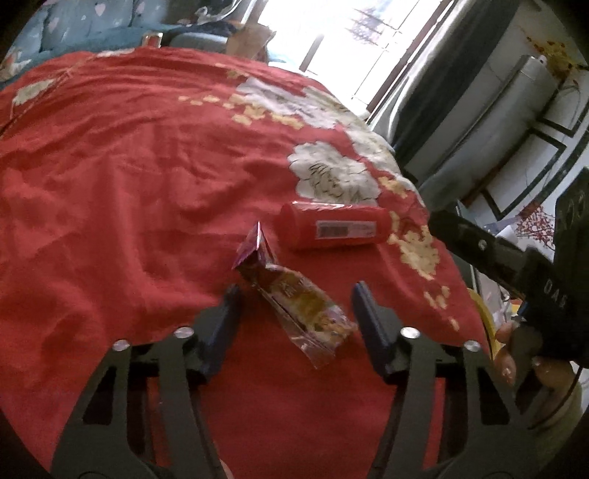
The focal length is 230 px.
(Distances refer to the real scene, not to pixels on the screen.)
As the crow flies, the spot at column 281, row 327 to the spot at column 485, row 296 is 83 cm.
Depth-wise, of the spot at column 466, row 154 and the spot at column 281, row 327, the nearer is the spot at column 281, row 327.
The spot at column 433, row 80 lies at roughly 116 cm from the camera.
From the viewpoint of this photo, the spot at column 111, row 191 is 11 cm away.
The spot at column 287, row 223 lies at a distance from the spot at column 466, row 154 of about 178 cm.
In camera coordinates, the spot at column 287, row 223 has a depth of 14 cm.
